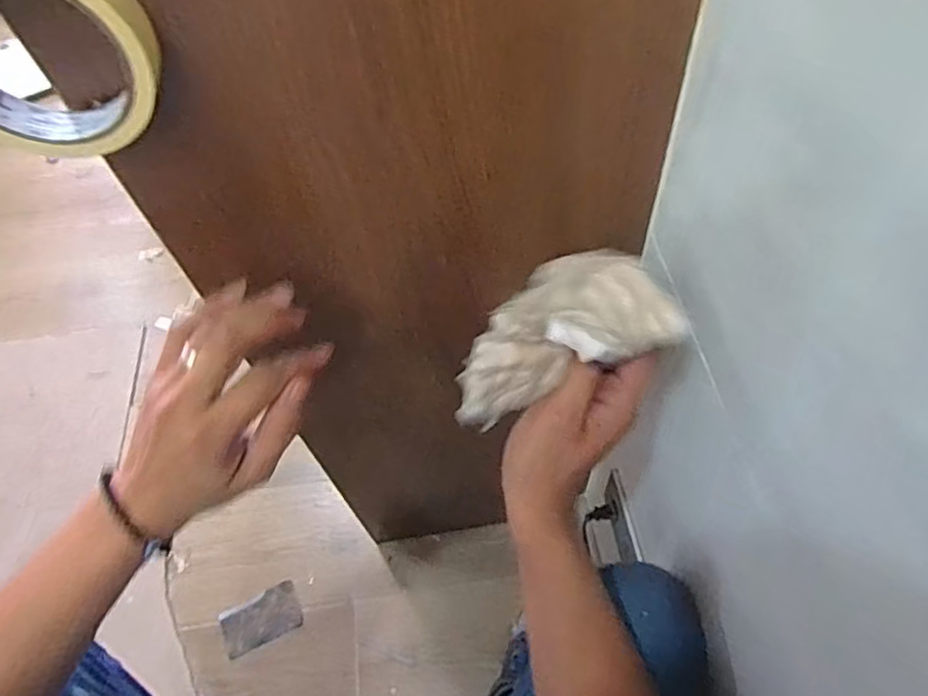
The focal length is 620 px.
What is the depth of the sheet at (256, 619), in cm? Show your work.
Edges: (223, 639), (299, 599)
Actual size ≈ 13.1 cm
Apparent size = √((299 − 223)² + (639 − 599)²) = 86 px
Distance from the camera = focal length × actual size / apparent size = 620 × 13.1 / 86 = 94.4 cm
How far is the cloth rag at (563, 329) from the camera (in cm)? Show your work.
Edges: (455, 415), (684, 311)
Actual size ≈ 17.7 cm
Apparent size = √((684 − 455)² + (415 − 311)²) = 252 px
Distance from the camera = focal length × actual size / apparent size = 620 × 17.7 / 252 = 43.5 cm
